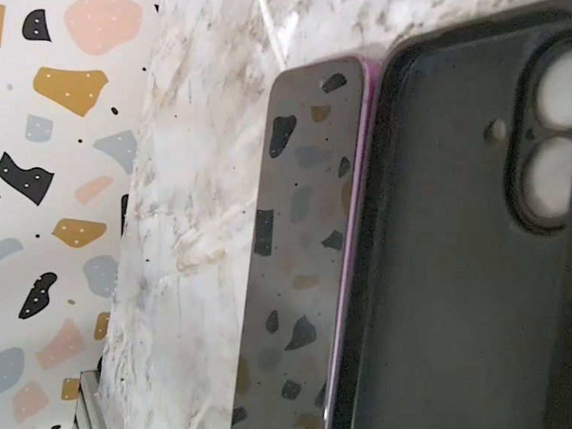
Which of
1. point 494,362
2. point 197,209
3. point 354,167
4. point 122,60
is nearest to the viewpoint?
point 494,362

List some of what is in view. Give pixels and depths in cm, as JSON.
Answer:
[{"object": "empty black phone case", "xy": [469, 296], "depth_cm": 11.1}]

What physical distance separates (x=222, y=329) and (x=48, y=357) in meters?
0.349

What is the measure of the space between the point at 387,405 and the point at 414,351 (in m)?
0.017

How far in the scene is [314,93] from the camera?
176mm

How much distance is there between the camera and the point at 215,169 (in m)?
0.285

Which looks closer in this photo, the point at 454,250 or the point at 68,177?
the point at 454,250

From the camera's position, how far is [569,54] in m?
0.096

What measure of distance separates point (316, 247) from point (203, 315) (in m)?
0.130

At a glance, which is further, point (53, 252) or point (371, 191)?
point (53, 252)

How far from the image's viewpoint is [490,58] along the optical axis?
0.113 meters

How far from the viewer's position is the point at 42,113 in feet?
1.635

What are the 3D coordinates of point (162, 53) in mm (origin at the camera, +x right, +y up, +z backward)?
(-90, 117, -417)

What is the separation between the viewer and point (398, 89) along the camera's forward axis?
144mm

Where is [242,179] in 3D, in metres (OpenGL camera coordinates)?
(-0.018, 0.016, -0.252)

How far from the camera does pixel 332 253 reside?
0.512ft

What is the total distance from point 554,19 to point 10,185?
495 mm

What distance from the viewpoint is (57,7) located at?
486 mm
